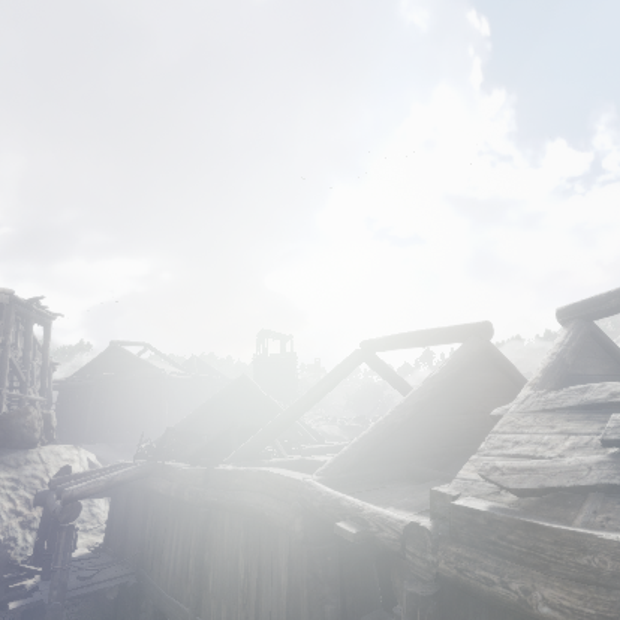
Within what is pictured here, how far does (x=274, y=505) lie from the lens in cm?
876

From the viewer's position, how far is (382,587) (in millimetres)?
8412

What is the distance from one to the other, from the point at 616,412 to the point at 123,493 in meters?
17.4

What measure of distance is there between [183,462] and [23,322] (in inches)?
1035

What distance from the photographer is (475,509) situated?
5.18 m

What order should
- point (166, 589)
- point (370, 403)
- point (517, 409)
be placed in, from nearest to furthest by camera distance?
point (517, 409) < point (166, 589) < point (370, 403)

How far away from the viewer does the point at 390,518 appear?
20.7 feet

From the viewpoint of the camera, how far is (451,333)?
11.3m

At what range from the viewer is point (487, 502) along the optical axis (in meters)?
5.34

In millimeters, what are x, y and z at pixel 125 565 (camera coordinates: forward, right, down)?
(16356, -5644, 7888)

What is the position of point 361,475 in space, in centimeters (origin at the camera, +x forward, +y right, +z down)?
(855, 94, 284)

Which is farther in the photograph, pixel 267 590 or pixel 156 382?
pixel 156 382

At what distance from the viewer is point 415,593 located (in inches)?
215

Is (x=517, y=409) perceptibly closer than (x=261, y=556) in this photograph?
Yes

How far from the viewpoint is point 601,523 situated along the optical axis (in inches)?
168

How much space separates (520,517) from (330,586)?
376 cm

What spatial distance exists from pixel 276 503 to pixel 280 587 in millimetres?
1244

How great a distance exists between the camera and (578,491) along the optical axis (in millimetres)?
4668

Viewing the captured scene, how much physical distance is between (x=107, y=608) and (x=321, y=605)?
13536mm

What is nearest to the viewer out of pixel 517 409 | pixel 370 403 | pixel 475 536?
pixel 475 536

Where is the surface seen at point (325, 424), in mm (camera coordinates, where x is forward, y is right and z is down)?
(37478, 1415, 8617)

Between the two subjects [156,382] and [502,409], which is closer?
[502,409]

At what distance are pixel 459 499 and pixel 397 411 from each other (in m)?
3.57
